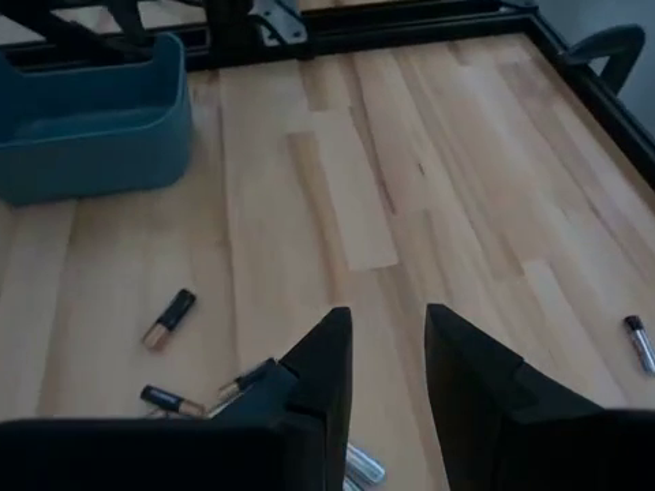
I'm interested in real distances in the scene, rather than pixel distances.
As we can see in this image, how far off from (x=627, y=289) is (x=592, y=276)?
0.086ft

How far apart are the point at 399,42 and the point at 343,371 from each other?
1.788 ft

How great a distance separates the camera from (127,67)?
0.442 metres

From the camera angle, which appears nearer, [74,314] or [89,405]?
[89,405]

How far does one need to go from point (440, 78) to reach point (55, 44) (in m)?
0.447

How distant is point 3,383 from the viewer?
0.312m

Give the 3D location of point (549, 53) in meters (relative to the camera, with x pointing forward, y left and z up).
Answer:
(0.518, -0.262, 0.227)

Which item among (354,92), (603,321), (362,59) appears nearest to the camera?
(603,321)

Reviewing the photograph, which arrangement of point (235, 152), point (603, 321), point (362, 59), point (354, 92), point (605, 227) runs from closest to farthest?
point (603, 321) < point (605, 227) < point (235, 152) < point (354, 92) < point (362, 59)

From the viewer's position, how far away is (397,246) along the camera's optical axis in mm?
372

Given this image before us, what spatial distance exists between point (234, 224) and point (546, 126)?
0.333 meters

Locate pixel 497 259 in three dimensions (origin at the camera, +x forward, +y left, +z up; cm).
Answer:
(36.1, -13.9, -1.2)

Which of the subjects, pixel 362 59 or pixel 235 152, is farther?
pixel 362 59

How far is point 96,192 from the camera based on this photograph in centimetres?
40.3

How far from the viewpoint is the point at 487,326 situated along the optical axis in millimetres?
328

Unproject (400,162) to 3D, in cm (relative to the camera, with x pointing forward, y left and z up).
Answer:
(42.9, -7.1, 8.0)

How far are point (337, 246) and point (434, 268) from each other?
8.1cm

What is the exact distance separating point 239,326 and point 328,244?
0.099 metres

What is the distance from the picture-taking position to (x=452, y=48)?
0.542 metres

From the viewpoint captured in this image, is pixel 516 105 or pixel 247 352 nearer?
pixel 247 352

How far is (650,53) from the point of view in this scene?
78.10 inches

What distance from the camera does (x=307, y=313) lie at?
0.338 metres

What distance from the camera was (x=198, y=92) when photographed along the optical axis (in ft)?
1.645
